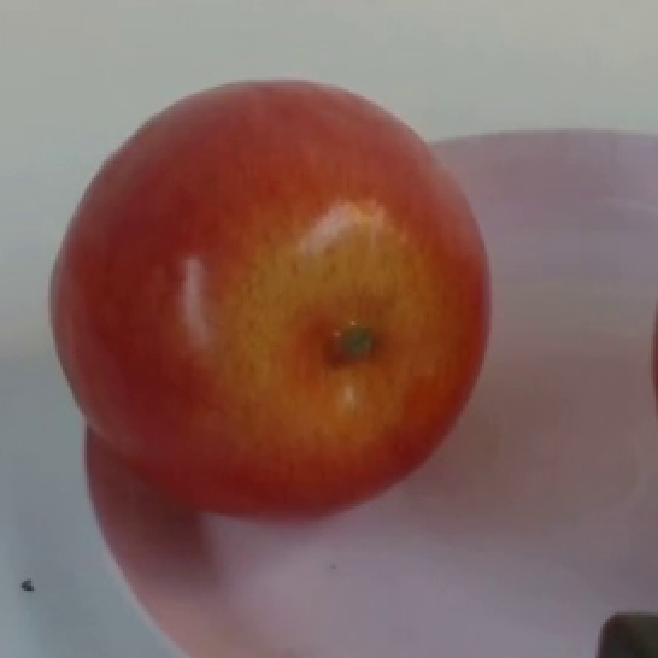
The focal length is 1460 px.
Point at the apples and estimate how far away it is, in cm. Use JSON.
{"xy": [271, 300], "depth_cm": 22.4}
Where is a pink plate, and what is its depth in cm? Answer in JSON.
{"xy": [447, 639], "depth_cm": 26.7}
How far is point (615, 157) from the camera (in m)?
0.34
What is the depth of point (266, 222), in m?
0.22
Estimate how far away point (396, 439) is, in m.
0.24
